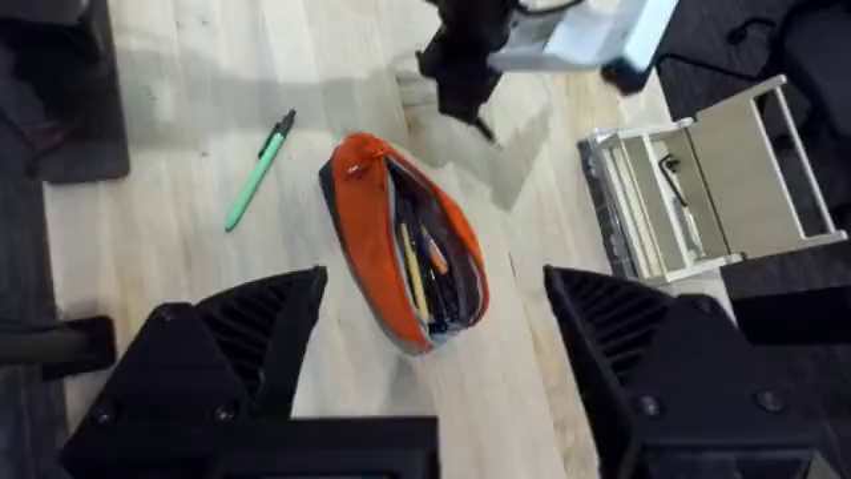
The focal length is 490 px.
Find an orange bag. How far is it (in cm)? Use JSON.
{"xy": [406, 234], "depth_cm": 50.1}
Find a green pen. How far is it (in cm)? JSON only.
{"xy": [273, 144], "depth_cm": 51.4}
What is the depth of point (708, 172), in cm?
60.0
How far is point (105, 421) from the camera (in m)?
0.106
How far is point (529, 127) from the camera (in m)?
0.627
